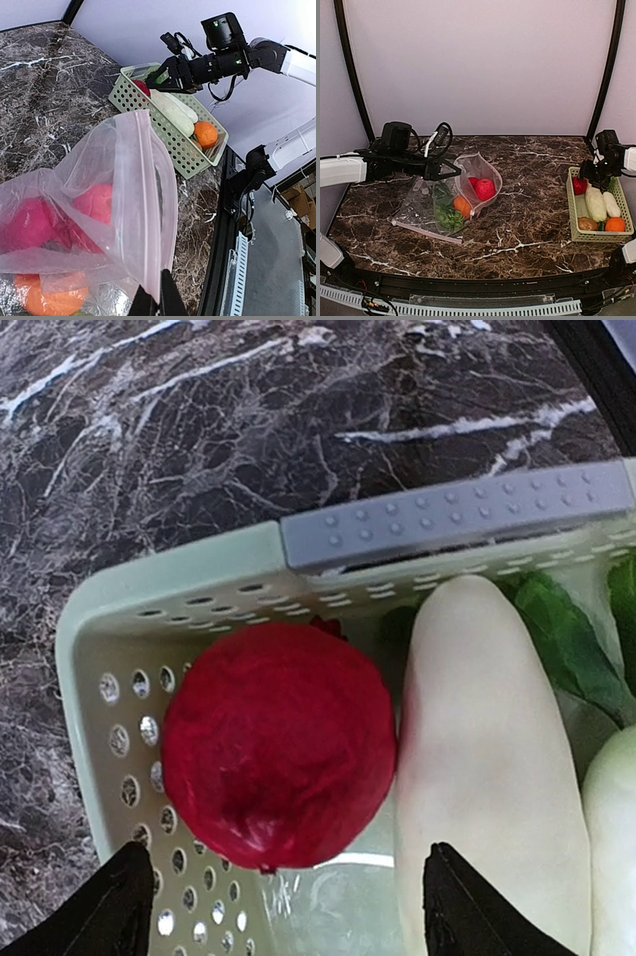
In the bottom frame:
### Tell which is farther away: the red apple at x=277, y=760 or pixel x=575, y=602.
pixel x=575, y=602

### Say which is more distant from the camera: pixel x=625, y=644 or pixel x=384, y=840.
pixel x=384, y=840

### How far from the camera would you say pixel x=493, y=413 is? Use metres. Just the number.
0.17

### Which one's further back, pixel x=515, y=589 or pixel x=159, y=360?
pixel x=159, y=360

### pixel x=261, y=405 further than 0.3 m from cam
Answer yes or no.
No.

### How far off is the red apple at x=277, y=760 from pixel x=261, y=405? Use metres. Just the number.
0.15

